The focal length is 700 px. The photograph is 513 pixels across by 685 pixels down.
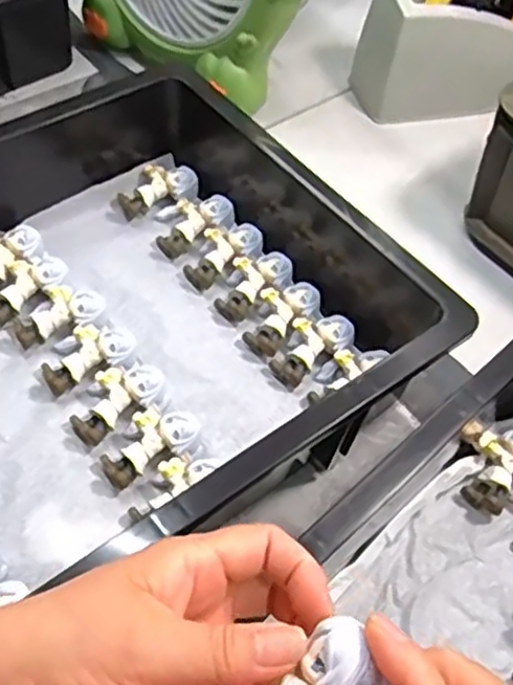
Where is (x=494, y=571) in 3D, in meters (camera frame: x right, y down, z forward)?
(0.143, 0.137, 0.416)

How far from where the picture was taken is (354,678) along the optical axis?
0.219 metres

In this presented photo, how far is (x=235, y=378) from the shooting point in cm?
47.7

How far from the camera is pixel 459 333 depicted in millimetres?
411

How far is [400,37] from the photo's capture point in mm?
613

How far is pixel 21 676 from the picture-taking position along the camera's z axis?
0.689 feet

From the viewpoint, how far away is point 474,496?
0.438 meters

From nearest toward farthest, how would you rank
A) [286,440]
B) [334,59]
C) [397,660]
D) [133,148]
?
[397,660] < [286,440] < [133,148] < [334,59]

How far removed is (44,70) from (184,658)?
61.0 cm

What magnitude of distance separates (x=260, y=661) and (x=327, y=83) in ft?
2.063

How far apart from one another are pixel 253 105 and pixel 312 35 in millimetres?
143

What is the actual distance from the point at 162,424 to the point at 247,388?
7.3cm

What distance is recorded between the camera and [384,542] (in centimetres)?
40.0

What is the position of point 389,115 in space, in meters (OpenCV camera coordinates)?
(0.123, -0.208, 0.670)

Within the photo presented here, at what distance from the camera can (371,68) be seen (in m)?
0.661

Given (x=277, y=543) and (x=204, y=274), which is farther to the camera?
(x=204, y=274)

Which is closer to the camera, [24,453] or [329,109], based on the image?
[24,453]

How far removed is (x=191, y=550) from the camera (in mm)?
247

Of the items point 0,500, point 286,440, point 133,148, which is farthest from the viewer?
point 133,148

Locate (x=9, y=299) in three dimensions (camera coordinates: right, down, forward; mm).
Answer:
(-170, -29, 485)

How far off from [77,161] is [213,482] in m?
0.356

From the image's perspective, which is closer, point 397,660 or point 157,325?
point 397,660

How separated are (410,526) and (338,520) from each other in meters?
0.108
